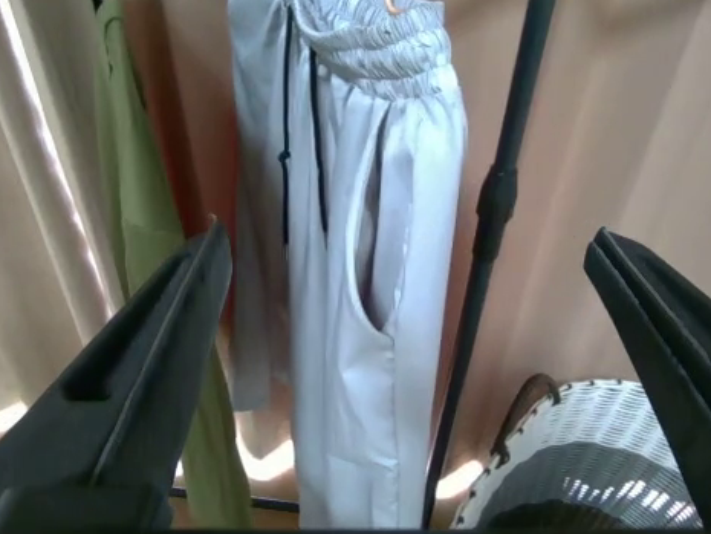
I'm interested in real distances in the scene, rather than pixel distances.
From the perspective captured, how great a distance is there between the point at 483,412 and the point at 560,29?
2.237 feet

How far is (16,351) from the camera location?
0.945m

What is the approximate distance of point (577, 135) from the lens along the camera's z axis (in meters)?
0.608

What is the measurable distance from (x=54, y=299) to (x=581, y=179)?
32.73 inches

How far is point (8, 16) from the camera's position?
554 mm

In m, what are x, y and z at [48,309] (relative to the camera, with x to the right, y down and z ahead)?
(-0.516, 0.072, 0.851)

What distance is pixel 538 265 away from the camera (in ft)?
2.403

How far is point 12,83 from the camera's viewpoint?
0.595m

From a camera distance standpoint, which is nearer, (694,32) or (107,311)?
(694,32)

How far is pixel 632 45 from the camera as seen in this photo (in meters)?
0.547

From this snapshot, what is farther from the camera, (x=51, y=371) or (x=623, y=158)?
(x=51, y=371)

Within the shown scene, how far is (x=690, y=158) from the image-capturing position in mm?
634

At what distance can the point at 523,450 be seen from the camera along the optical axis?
67.1cm

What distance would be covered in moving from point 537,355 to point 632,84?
1.487 feet

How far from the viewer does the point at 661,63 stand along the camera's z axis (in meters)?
0.559

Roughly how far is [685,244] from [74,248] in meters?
0.912

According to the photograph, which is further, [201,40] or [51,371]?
[51,371]

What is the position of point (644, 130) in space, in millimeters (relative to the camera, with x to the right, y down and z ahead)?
(361, -170, 607)

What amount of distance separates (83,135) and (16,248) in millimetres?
250

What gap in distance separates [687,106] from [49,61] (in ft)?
2.483

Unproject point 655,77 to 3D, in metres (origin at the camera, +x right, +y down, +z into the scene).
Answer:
(0.351, -0.223, 0.569)
